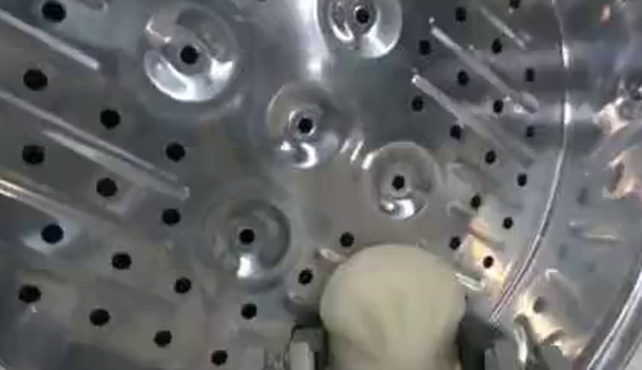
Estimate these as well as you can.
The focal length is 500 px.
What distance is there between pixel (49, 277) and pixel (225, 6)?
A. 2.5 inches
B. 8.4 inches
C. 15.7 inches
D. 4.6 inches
D
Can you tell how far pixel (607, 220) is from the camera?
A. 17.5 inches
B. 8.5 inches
B
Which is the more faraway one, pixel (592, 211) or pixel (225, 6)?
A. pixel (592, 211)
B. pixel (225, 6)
A
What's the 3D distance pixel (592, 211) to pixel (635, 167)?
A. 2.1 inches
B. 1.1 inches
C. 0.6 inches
B
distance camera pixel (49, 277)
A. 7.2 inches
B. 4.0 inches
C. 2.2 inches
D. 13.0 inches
A
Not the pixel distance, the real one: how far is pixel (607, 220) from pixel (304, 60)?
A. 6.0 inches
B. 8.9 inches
A
